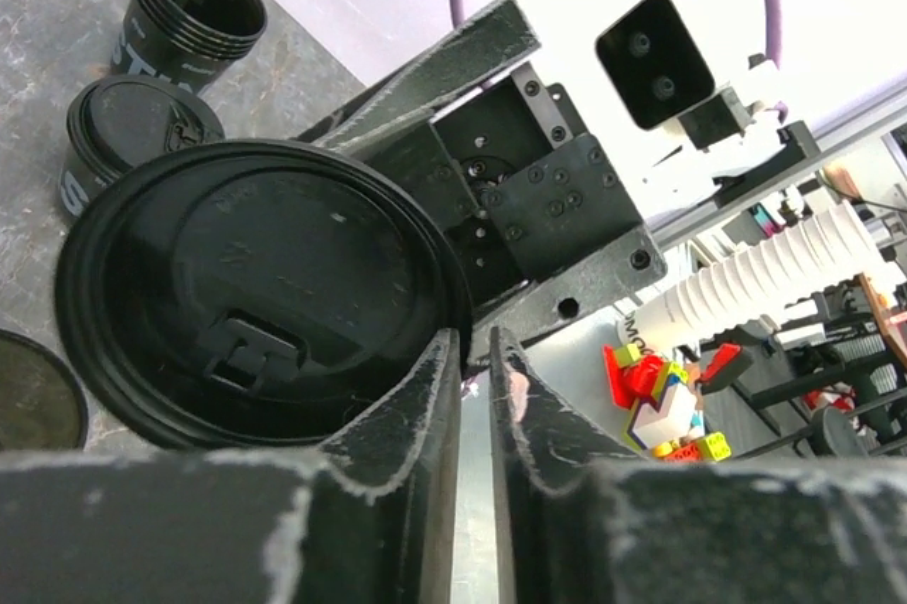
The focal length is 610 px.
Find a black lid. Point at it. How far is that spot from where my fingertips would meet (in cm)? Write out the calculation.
Where the fingertips would meet: pixel (472, 343), depth ≈ 14.9 cm
Black lid: pixel (139, 119), depth ≈ 36.5 cm
Forward = object depth - fingertip depth = 36.5 - 14.9 = 21.6 cm
Right of the fingertips ≈ -20.3 cm
Down from the fingertips ≈ -10.7 cm
Straight-line distance = √(forward² + right² + down²) = √(21.6² + (-20.3)² + (-10.7)²) = 31.5 cm
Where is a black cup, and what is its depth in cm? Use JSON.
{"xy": [194, 24], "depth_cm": 41.4}
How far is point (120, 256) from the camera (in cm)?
15.5
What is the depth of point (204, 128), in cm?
39.3
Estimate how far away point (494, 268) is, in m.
0.249
